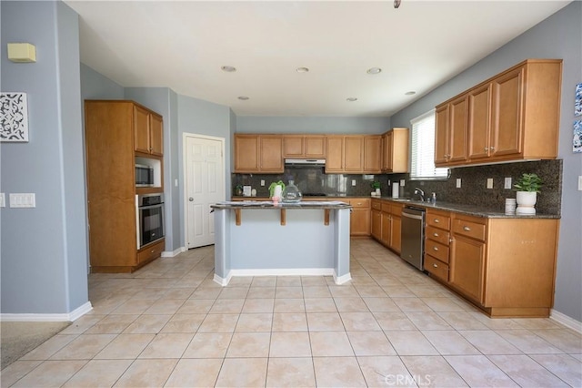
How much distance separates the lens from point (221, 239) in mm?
3117

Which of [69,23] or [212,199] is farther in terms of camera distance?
[212,199]

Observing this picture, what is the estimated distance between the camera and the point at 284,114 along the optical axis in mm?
5836

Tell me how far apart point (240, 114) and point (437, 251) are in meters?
4.69

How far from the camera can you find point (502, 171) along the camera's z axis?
2789 mm

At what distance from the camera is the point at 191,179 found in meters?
4.63

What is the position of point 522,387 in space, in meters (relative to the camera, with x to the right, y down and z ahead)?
(1.37, 1.15, 1.54)

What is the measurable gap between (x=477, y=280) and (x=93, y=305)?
3700 millimetres

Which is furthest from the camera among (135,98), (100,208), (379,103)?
(379,103)

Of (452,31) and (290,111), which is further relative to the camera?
(290,111)

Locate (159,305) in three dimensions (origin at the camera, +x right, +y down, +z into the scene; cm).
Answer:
(-130, 111, 257)

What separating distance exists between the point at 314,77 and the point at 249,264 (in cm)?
275

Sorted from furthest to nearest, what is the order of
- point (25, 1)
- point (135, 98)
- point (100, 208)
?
1. point (135, 98)
2. point (100, 208)
3. point (25, 1)

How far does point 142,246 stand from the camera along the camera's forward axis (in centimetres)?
360

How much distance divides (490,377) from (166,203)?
4280 millimetres

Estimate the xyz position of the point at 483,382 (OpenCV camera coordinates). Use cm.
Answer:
(118, 115, 158)

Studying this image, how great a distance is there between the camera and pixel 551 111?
2230 millimetres

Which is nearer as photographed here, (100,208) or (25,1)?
(25,1)

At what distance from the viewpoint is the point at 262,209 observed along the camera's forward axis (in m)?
3.32

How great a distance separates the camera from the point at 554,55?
2.28 m

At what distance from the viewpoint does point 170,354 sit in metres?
1.83

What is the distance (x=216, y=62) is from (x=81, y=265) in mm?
2650

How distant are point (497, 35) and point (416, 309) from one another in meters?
2.82
